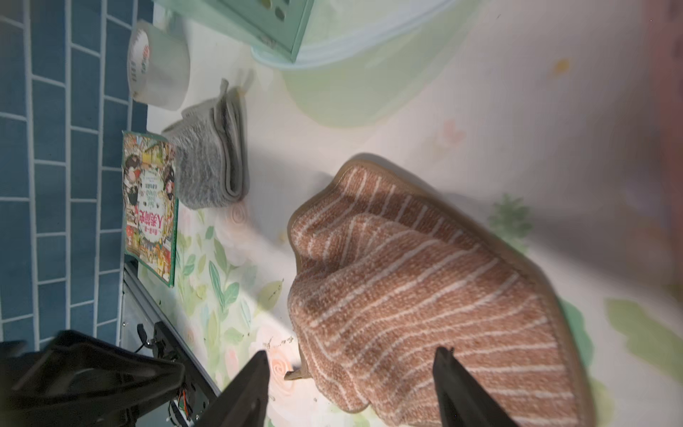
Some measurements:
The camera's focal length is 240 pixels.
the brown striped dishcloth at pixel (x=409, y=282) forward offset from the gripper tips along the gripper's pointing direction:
4.2 cm.
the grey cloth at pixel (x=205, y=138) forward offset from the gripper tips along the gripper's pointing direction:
24.1 cm.
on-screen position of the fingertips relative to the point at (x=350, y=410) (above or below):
Above.
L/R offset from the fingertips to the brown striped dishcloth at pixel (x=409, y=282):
3.5 cm right.
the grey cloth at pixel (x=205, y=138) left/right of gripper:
Left.
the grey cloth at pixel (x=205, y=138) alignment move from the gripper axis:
17.4 cm left and 4.1 cm up.
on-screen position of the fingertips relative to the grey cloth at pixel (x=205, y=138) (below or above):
Below.
